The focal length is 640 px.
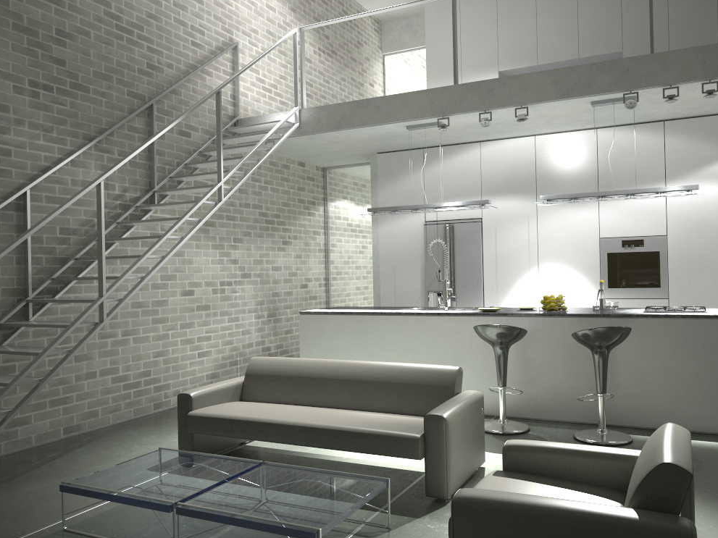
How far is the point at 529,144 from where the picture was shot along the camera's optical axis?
7.76m

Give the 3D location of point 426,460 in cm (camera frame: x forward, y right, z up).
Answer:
(387, 40, -115)

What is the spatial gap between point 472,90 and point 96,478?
16.2 ft

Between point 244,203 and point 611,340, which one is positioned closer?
point 611,340

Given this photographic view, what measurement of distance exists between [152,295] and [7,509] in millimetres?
2916

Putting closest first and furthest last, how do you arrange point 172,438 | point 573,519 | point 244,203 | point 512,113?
1. point 573,519
2. point 172,438
3. point 512,113
4. point 244,203

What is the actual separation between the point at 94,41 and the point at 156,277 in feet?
7.66

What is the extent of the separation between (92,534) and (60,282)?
273cm

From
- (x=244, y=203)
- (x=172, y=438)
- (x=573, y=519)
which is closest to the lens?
(x=573, y=519)

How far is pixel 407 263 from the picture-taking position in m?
8.48

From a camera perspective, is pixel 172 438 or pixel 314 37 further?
pixel 314 37

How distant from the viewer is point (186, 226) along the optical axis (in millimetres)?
7040

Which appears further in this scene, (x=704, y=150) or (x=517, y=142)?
(x=517, y=142)

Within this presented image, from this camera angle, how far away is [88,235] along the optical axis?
19.2 feet

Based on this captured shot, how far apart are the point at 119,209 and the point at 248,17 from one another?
11.2ft

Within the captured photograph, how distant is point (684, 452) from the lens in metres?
2.38

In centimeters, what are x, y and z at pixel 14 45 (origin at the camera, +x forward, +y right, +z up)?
(525, -282, 183)

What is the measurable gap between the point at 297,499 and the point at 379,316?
136 inches

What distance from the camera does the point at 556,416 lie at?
5.79 metres

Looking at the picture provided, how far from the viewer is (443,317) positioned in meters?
6.26

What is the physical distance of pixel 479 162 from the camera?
8.03 m

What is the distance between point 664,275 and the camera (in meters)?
7.11

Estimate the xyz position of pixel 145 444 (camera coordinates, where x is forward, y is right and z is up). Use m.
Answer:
(5.35, -1.77, -1.46)
